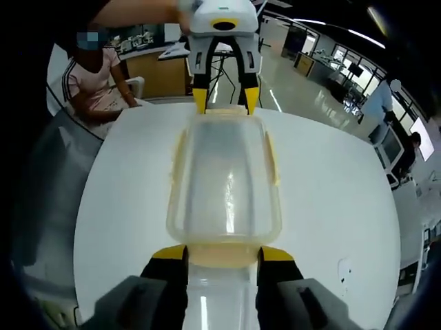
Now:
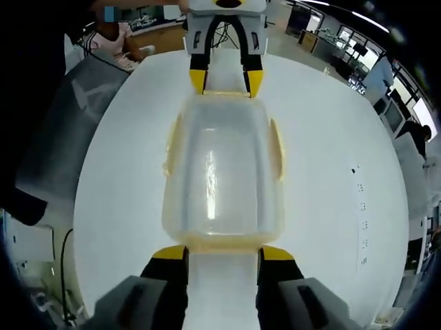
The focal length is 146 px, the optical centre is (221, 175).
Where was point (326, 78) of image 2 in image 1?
[335, 136]
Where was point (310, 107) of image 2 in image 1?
[315, 214]
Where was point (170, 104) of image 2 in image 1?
[145, 232]
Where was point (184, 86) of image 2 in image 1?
[159, 199]
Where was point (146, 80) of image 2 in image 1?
[115, 169]
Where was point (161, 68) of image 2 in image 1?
[133, 145]
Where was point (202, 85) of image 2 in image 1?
moved
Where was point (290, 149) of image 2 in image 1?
hidden
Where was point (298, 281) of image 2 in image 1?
on the gripper
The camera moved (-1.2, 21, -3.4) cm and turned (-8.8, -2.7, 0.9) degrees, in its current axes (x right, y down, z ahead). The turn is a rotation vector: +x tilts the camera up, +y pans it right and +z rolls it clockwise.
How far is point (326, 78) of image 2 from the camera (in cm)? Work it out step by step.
Same point in image 1: (335, 136)
Lens distortion: too large to triangulate
Depth by eye: about 39.0 cm
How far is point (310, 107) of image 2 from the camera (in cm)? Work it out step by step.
Same point in image 1: (315, 214)
Lens distortion: too large to triangulate
Depth by eye: about 28.3 cm
